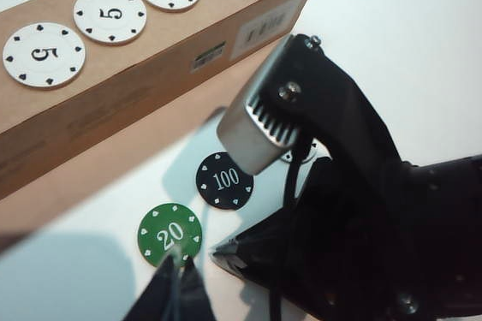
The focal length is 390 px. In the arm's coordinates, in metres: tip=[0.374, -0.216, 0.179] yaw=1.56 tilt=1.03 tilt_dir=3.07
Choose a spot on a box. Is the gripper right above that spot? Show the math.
Box: at (5, 132)
Where the gripper would land: (166, 311)
Error right in the picture ≈ -0.080 m
Error up in the picture ≈ 0.066 m
Picture right, in the arm's axes = (cos(yaw), sin(yaw)) = (cos(1.56), sin(1.56)) = (0.011, 1.000)
Picture up, in the arm's axes = (-sin(yaw), cos(yaw)) = (-1.000, 0.011)
Move = error right × picture right + error up × picture up = -0.080 × (0.011, 1.000) + 0.066 × (-1.000, 0.011) = (-0.067, -0.079) m
Target = tip + move = (0.374, -0.216) + (-0.067, -0.079) = (0.307, -0.295) m
Length of the move = √((-0.067)² + (-0.079)²) = 0.104 m
Lined up (within 0.02 m)? 0.104 ≥ 0.02, so no
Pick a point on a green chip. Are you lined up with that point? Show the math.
Green chip: at (170, 227)
Where the gripper would land: (166, 311)
Error right in the picture ≈ -0.001 m
Error up in the picture ≈ 0.045 m
Picture right, in the arm's axes = (cos(yaw), sin(yaw)) = (cos(1.56), sin(1.56)) = (0.011, 1.000)
Picture up, in the arm's axes = (-sin(yaw), cos(yaw)) = (-1.000, 0.011)
Move = error right × picture right + error up × picture up = -0.001 × (0.011, 1.000) + 0.045 × (-1.000, 0.011) = (-0.045, -0.001) m
Target = tip + move = (0.374, -0.216) + (-0.045, -0.001) = (0.329, -0.217) m
Length of the move = √((-0.045)² + (-0.001)²) = 0.045 m
Lined up (within 0.02 m)? 0.045 ≥ 0.02, so no
